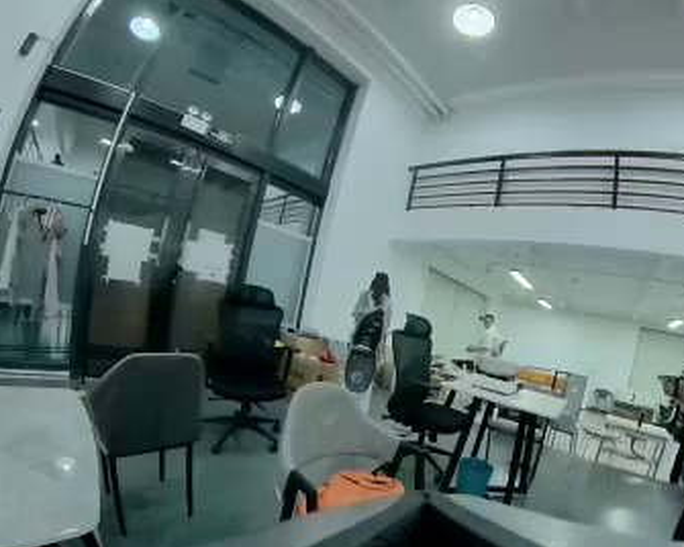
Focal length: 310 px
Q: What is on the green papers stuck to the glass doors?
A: The papers are white, and their content isn't readable.
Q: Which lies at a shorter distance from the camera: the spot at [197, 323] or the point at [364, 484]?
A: The point at [364, 484].
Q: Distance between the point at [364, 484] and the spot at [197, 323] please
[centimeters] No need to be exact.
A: Approximately 304 cm.
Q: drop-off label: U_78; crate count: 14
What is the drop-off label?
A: The drop-off label is U_78.
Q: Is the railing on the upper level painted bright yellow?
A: No, the railing is dark.
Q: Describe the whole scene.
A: This is a tall indoor workspace with white walls, a grey floor and a railed upper level. Several chairs and tables stand around the room, with cardboard boxes near a large dark-framed glass entrance on the left. A few people can be seen further back, and ceiling lights are on.
